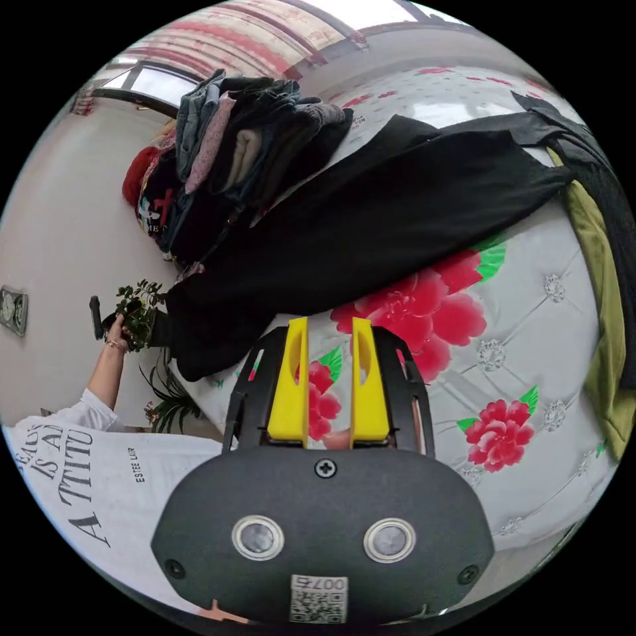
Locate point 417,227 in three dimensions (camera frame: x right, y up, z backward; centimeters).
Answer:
(14.4, 14.2, -23.0)

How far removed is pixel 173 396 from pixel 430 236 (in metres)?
1.713

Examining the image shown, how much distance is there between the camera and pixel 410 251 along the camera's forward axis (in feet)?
0.755

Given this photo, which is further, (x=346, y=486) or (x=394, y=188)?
(x=394, y=188)

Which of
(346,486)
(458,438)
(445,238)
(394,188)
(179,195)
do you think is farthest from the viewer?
(179,195)

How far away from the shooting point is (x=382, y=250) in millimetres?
254

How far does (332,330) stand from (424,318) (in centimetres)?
14.0

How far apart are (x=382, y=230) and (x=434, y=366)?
21.3cm

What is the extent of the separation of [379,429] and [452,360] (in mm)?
179

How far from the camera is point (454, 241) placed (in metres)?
0.197

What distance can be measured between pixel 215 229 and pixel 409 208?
0.679 m

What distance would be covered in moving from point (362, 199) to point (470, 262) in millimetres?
224

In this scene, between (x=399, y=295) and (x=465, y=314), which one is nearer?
(x=465, y=314)

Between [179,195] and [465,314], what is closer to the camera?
[465,314]

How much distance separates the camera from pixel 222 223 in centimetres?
58.8

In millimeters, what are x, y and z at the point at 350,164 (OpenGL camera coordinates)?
(71, 369, -333)

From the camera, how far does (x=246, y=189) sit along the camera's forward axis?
19.57 inches

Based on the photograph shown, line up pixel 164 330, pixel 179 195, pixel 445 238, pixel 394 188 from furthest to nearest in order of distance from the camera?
pixel 164 330 > pixel 179 195 > pixel 394 188 > pixel 445 238

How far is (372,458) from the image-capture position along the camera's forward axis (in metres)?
0.045

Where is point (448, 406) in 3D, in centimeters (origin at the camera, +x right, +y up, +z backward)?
(14.7, -9.4, -17.2)

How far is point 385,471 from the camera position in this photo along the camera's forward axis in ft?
0.134

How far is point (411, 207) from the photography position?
0.243m

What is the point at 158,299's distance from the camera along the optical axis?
33.13 inches
